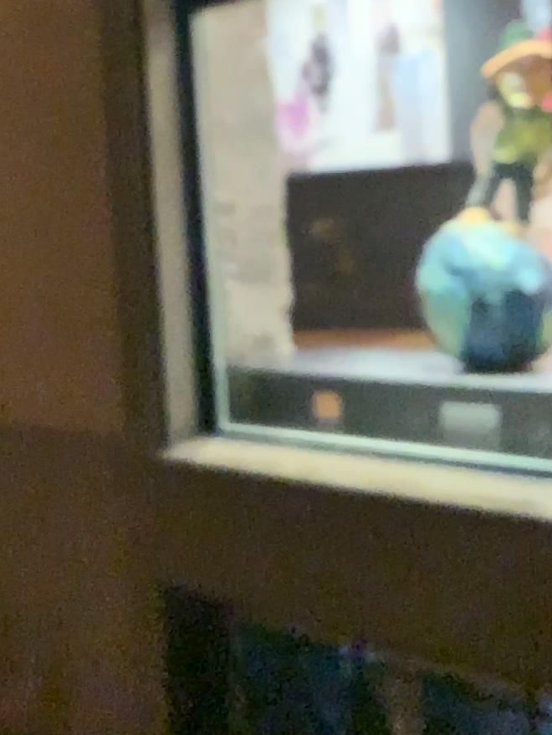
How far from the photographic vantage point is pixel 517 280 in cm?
364

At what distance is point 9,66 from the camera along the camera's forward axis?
448 cm

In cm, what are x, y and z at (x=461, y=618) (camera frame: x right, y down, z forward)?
(43, 58, 327)

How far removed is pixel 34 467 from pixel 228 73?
4.84 feet

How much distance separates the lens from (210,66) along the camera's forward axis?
4.29m

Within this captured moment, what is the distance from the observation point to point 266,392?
4.24 m

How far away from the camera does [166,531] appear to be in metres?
4.12

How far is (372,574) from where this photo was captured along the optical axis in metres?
3.47

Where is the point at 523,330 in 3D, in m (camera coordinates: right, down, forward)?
(0.66, -0.10, 3.65)

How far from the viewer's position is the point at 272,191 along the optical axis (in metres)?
4.68

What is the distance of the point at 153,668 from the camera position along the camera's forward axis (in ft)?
13.8

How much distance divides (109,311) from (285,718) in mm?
1369

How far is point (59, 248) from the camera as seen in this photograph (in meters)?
4.36

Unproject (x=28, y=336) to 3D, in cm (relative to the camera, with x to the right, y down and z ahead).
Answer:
(-83, -10, 457)
